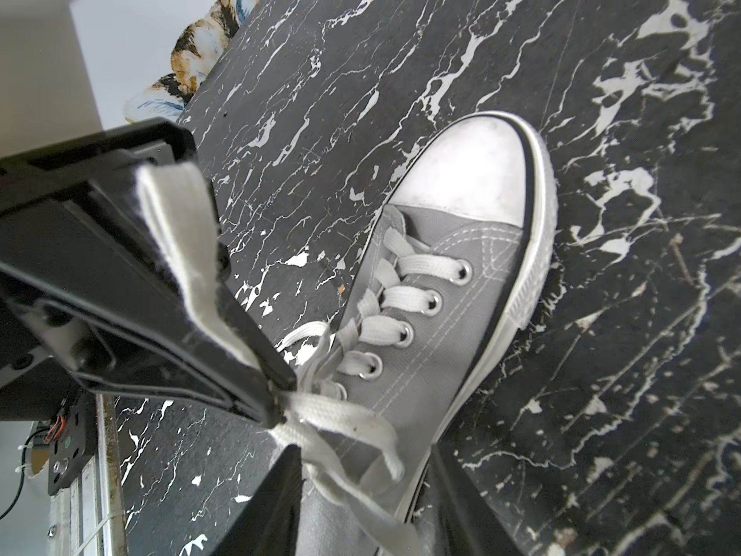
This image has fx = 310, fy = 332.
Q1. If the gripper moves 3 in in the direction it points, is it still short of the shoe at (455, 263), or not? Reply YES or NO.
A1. NO.

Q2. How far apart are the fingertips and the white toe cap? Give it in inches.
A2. 4.3 in.

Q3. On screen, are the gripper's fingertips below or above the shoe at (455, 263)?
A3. Below.

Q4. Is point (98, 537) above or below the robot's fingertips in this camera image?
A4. Below.

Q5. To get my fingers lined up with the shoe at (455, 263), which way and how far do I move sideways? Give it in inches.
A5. 1.2 in to the right.

